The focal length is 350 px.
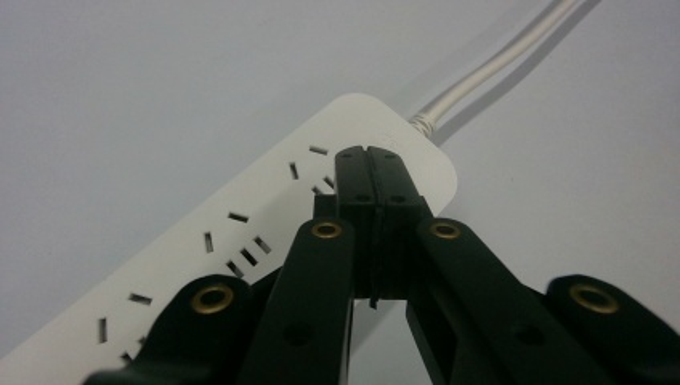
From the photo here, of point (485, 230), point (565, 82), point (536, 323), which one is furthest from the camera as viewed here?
point (565, 82)

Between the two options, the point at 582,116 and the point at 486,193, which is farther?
the point at 582,116

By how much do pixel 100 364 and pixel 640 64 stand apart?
0.333 meters

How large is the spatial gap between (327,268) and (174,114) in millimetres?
157

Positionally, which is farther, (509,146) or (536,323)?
(509,146)

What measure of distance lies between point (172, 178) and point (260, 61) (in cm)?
8.6

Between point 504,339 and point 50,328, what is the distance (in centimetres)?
13.3

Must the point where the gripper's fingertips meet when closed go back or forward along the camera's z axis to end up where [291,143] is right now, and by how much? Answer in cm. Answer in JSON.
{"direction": "forward", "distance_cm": 3.6}

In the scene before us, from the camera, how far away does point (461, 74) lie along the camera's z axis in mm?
213

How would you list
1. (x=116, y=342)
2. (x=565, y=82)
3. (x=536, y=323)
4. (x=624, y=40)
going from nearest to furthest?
1. (x=536, y=323)
2. (x=116, y=342)
3. (x=565, y=82)
4. (x=624, y=40)

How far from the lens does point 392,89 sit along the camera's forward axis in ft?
0.670

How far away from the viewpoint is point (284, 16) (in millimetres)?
221

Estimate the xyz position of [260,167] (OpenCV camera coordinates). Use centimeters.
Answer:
(-3.2, -1.0, 14.2)

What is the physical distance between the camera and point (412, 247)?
0.262 ft

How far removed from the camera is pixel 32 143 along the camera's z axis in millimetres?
171

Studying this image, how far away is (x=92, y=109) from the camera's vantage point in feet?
0.597

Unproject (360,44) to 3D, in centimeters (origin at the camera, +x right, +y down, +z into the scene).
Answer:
(1.2, -9.3, 21.7)

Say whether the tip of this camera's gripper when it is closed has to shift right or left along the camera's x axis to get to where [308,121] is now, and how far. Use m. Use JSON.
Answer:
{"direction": "left", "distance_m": 0.024}

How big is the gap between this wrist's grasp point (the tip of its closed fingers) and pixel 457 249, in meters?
0.044

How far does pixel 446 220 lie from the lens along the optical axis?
8.1 centimetres

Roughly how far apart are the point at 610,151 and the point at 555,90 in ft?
0.157

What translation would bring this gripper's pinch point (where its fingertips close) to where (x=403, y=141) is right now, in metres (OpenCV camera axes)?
(0.018, -0.024, 0.041)

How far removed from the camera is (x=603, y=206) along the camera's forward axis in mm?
185

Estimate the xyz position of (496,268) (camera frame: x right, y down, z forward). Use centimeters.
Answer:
(2.9, 1.4, 6.6)

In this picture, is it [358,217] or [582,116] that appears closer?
[358,217]

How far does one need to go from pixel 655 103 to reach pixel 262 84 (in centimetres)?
24.4

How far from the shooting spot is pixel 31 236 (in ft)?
0.501
